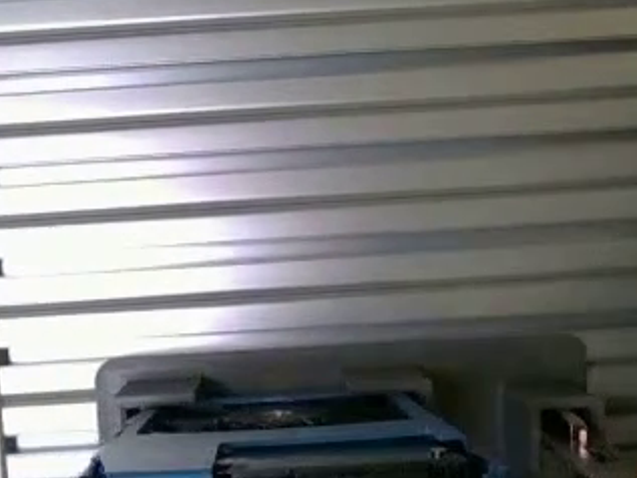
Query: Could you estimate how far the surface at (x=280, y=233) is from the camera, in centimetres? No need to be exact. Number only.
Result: 36
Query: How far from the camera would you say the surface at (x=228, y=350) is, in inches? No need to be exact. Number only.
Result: 14
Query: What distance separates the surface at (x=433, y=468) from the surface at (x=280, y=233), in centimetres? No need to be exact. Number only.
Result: 17
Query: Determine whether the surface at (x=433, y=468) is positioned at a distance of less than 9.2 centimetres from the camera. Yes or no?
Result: no
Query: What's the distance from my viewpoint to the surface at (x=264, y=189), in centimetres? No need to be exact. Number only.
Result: 36
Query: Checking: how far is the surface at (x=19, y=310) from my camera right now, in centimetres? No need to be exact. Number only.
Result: 35
